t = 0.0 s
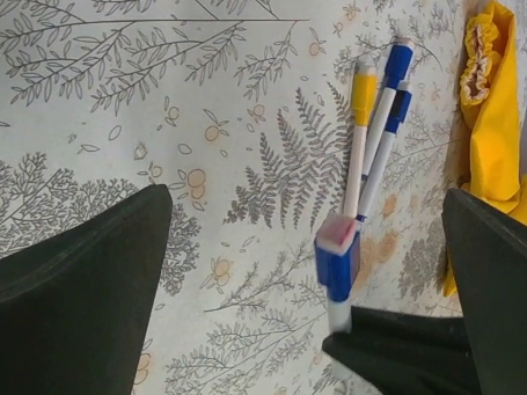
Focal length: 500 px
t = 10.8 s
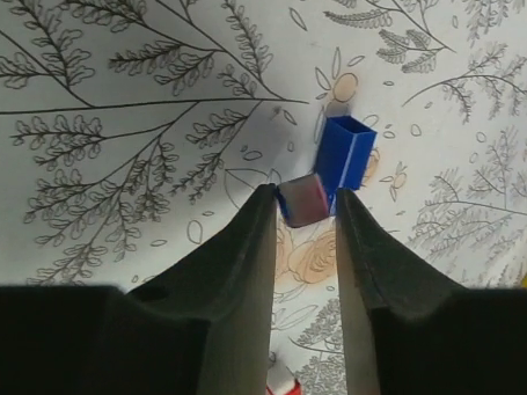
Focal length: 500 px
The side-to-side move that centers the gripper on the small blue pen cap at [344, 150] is 0.4 inches to the right.
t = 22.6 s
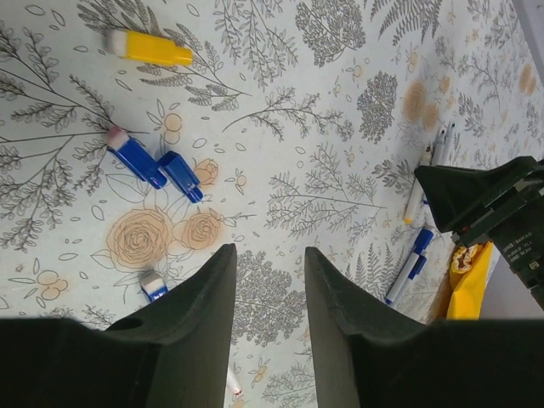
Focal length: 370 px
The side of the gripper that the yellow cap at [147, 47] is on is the left.
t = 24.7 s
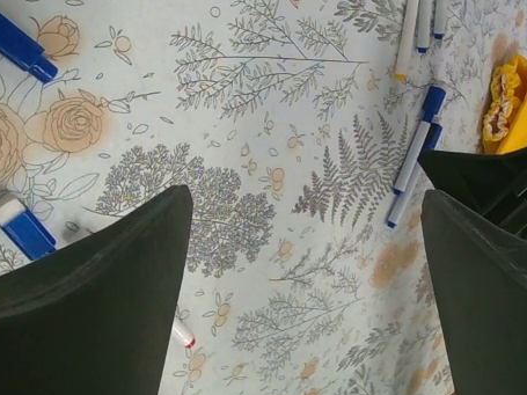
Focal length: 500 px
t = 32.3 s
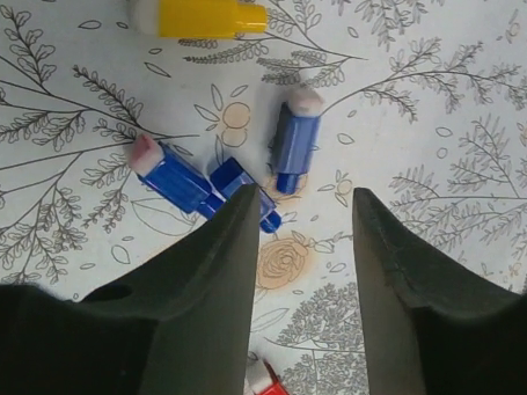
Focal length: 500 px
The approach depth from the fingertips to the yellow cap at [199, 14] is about 1.6 inches.
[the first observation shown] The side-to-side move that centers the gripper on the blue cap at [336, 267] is 0.3 inches to the right.
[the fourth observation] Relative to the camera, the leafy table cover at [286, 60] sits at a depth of 12.5 inches.
